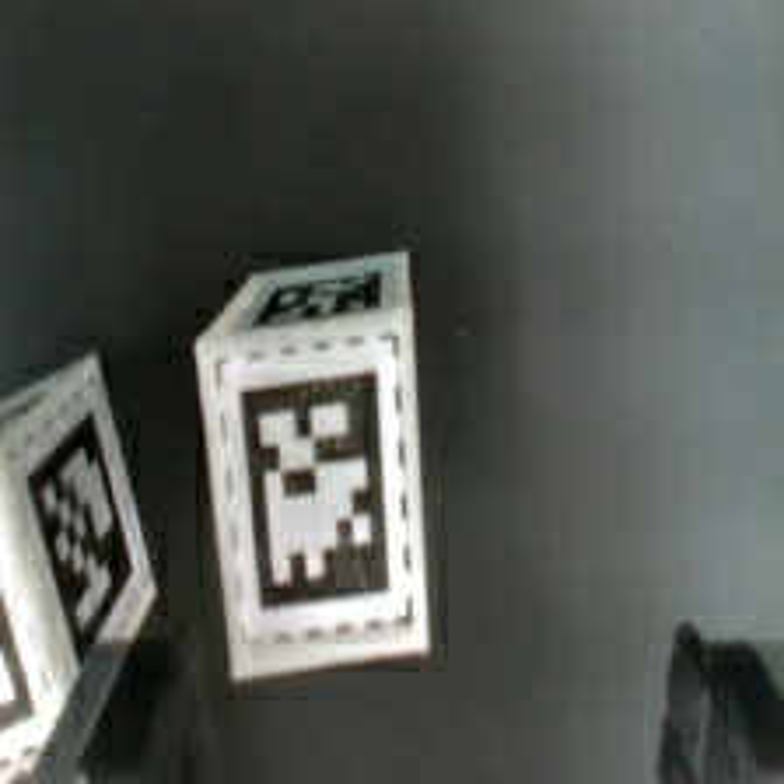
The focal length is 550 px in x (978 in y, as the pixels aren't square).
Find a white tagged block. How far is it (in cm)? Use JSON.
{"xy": [309, 376], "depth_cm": 8.0}
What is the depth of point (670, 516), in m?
0.116
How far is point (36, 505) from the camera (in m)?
0.088
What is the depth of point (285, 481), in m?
0.083
